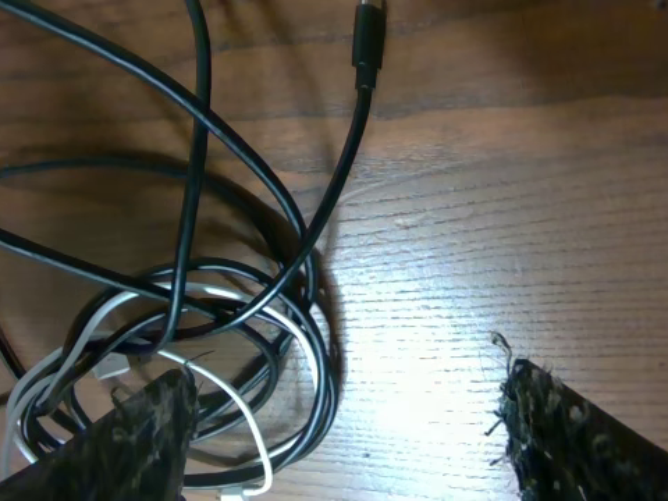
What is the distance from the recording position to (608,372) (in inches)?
6.60

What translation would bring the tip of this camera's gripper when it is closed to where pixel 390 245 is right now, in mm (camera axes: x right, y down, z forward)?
(21, -36, 77)

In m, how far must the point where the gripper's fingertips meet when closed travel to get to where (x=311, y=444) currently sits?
0.115

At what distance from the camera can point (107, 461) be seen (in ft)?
0.218

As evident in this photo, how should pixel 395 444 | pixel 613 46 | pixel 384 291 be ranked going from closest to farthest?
pixel 613 46
pixel 384 291
pixel 395 444

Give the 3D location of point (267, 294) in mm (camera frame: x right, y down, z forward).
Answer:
(-23, 16, 162)

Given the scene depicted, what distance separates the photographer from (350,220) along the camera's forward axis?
172mm

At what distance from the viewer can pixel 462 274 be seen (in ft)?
0.553

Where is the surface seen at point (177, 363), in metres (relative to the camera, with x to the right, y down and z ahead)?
(-0.076, 0.055, 0.219)

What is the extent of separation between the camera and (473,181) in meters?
0.156

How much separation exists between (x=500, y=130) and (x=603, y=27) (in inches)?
1.58

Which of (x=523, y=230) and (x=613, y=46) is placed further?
(x=523, y=230)

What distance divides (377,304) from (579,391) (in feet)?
0.278

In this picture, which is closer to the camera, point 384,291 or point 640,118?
point 640,118

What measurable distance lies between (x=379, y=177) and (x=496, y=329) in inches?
2.90

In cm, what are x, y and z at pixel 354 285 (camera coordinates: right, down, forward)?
(0.8, 1.4, 18.2)

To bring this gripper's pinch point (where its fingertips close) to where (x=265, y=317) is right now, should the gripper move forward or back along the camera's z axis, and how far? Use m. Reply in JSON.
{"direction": "forward", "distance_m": 0.082}

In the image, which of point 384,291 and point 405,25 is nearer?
point 405,25

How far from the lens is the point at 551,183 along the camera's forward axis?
0.150 meters

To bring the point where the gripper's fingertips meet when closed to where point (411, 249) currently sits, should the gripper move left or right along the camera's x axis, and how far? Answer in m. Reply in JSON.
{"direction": "right", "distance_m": 0.028}

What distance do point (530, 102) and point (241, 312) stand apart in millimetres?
124

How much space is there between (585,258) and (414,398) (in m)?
0.089

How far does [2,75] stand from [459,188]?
192 millimetres

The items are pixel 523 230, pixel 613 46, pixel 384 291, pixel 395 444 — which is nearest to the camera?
pixel 613 46

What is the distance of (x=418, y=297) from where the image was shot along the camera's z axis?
0.579ft

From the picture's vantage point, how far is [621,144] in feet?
0.463

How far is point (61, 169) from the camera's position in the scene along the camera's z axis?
0.644 ft
